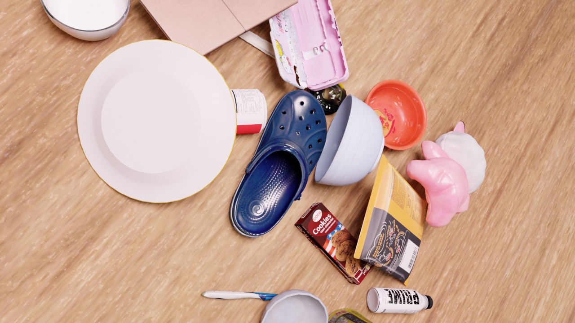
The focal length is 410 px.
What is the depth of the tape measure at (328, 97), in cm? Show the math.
Opposite edges: (309, 92), (342, 84)
Real span: about 5.9 cm
Span in the image = sqrt((342 - 309)^2 + (92 - 84)^2) = 34 px
Distance from the camera = focal length * real span / span in the image = 410 * 5.9 / 34 = 71.1 cm
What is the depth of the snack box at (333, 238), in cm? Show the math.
Opposite edges: (306, 210), (367, 274)
Real span: about 14.7 cm
Span in the image = sqrt((367 - 306)^2 + (274 - 210)^2) = 88 px
Distance from the camera = focal length * real span / span in the image = 410 * 14.7 / 88 = 68.5 cm
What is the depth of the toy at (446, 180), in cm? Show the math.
Opposite edges: (409, 177), (475, 140)
Real span: about 13.6 cm
Span in the image = sqrt((475 - 409)^2 + (177 - 140)^2) = 76 px
Distance from the camera = focal length * real span / span in the image = 410 * 13.6 / 76 = 73.4 cm
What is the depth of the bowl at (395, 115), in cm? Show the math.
Opposite edges: (383, 80), (414, 146)
Real span: about 13.3 cm
Span in the image = sqrt((414 - 383)^2 + (146 - 80)^2) = 73 px
Distance from the camera = focal length * real span / span in the image = 410 * 13.3 / 73 = 74.7 cm
